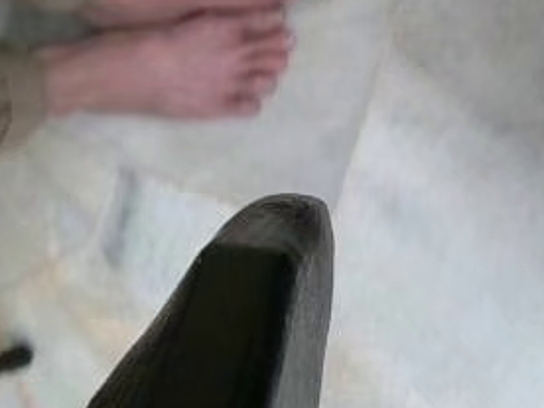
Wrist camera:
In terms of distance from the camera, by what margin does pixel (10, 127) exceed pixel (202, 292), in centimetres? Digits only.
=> 54.3
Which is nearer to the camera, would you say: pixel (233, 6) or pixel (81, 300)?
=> pixel (233, 6)
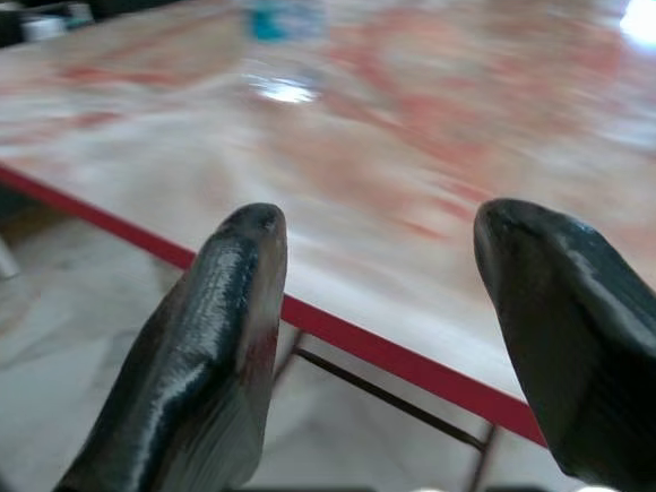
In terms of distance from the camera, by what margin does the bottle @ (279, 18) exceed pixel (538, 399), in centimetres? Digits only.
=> 23.6
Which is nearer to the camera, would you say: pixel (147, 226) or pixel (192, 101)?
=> pixel (147, 226)
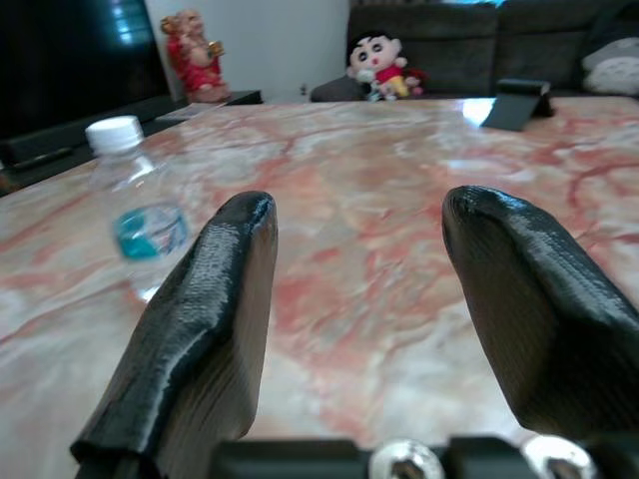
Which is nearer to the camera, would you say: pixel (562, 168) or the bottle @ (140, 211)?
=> bottle @ (140, 211)
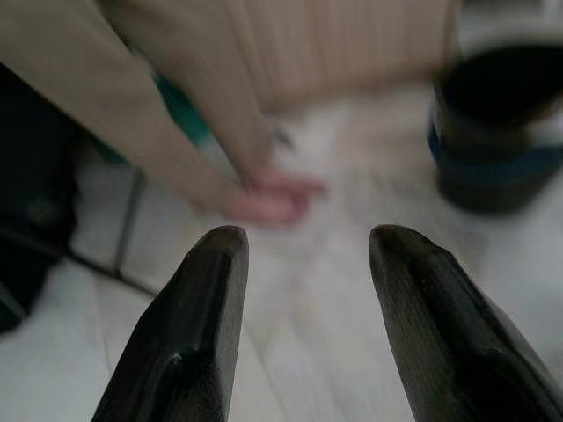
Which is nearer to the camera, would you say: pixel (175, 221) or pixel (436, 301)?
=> pixel (436, 301)
